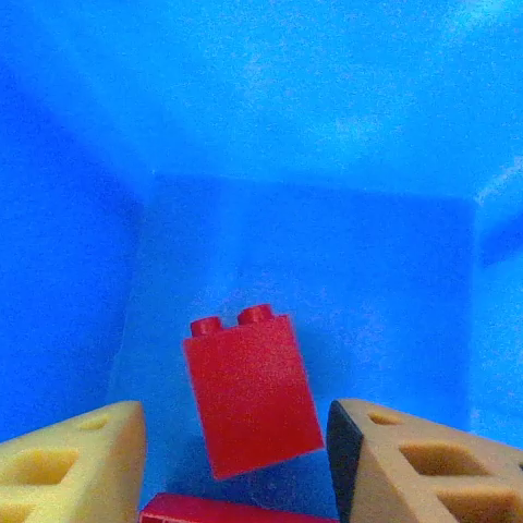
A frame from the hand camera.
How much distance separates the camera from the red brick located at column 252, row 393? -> 12.2 cm
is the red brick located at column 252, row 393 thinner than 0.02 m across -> no
